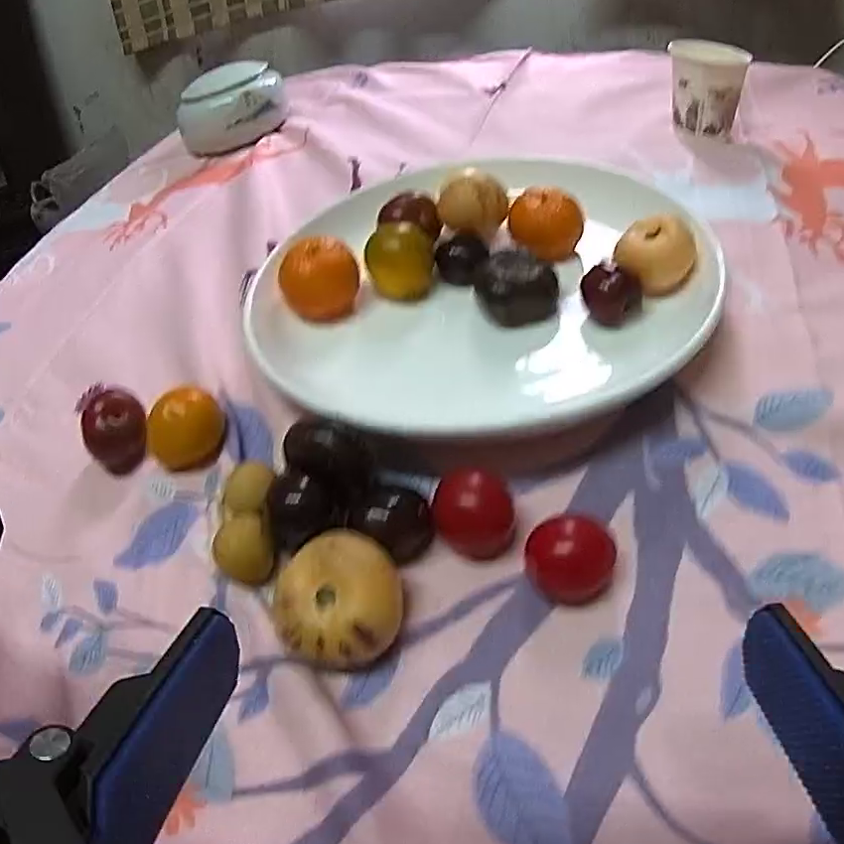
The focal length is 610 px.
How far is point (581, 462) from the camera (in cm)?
25.7
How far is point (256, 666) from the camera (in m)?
0.204
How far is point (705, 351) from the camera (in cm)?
29.1
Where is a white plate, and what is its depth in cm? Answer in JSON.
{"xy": [428, 366], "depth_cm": 29.8}
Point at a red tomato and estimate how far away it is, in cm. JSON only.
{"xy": [571, 554], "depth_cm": 20.3}
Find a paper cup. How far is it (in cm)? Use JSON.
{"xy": [709, 70], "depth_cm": 40.9}
